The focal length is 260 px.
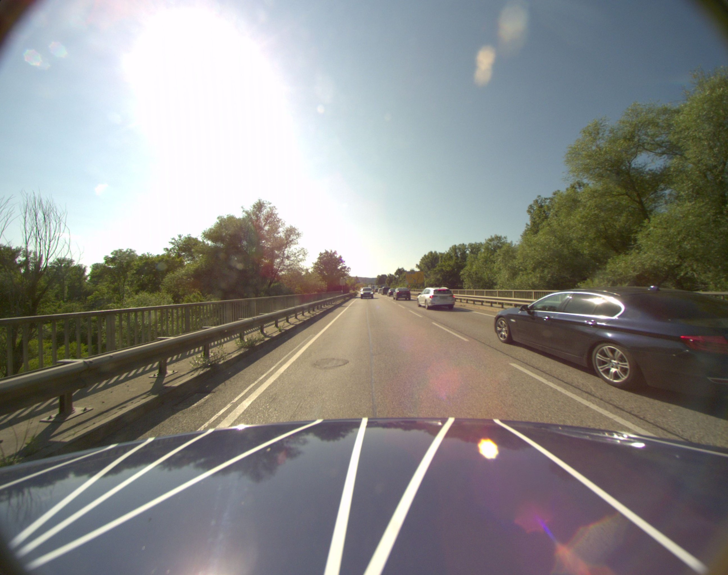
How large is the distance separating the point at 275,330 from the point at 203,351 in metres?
4.70

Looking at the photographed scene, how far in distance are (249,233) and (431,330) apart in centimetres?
2491

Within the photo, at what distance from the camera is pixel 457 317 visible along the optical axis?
13.7 metres

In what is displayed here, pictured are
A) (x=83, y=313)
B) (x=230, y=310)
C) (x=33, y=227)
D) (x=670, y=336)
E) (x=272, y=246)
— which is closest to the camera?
(x=670, y=336)

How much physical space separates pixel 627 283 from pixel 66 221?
3198 centimetres

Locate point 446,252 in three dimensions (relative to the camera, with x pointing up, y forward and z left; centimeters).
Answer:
(758, 5164, -1644)

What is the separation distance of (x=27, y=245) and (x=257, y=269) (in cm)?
1624

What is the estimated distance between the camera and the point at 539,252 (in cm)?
1805

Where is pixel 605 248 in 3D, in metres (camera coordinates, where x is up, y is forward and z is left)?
(3.16, 19.10, -17.97)

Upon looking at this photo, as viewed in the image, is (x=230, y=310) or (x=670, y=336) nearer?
(x=670, y=336)

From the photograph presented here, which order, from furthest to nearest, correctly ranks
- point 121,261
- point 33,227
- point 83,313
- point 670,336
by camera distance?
point 121,261 > point 83,313 > point 33,227 > point 670,336

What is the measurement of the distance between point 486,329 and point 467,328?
2.22 feet

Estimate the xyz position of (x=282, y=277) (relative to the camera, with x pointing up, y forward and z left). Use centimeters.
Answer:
(169, 3365, 1087)

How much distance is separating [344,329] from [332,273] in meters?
42.1

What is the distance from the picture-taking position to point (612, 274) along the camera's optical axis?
1436 cm

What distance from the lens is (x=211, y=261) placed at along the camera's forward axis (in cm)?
3322

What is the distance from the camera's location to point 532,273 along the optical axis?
17.9 m

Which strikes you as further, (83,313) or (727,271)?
(83,313)

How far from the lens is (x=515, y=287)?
19.1m

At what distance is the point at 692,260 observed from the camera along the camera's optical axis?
1452 centimetres

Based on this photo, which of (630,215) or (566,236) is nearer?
(630,215)

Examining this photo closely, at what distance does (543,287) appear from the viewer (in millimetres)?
18276

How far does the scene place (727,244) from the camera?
12.0 m
